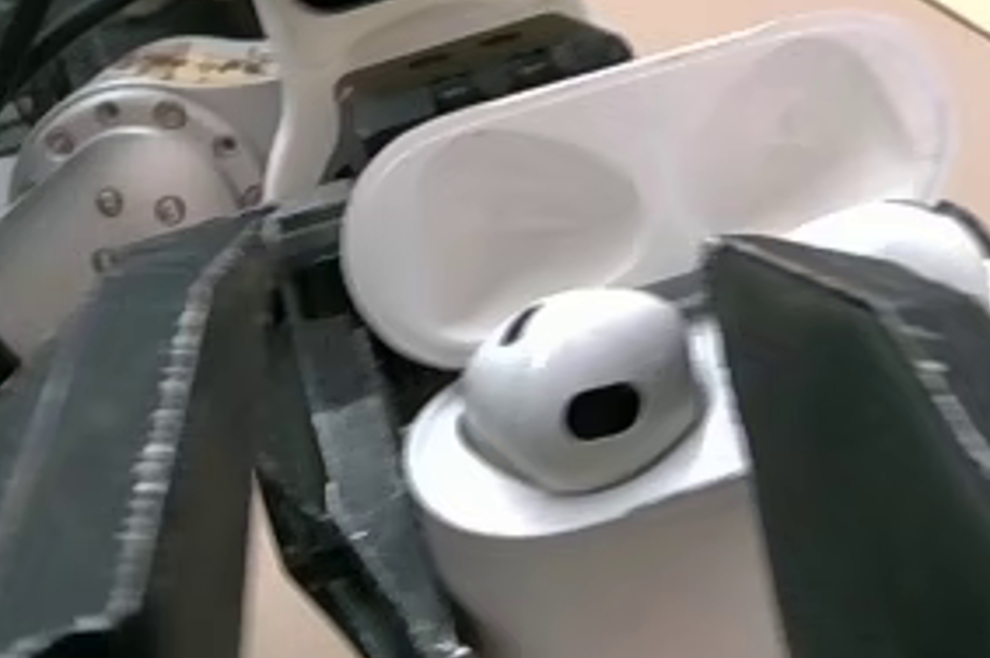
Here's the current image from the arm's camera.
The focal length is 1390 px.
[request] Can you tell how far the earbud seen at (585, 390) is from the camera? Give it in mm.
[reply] I'd say 108 millimeters.
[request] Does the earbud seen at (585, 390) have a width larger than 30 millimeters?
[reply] No
